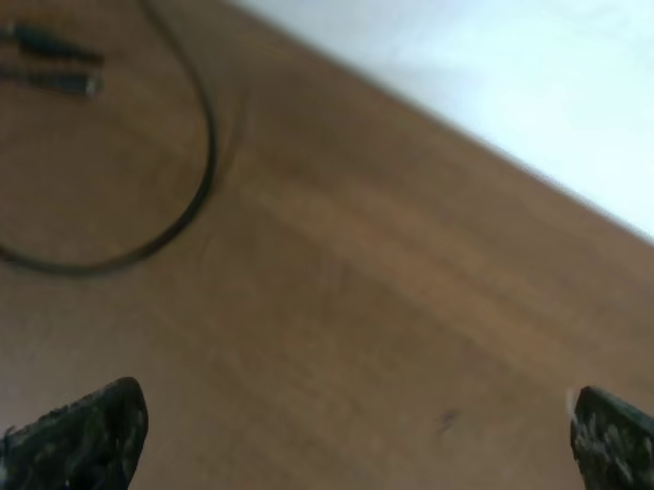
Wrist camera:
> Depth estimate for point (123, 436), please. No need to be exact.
Roughly 9 cm.
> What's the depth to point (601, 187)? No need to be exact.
Its depth is about 32 cm.
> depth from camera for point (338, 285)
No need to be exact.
31 cm, roughly.
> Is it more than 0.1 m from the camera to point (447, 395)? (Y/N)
Y
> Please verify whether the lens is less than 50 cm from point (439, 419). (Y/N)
Y
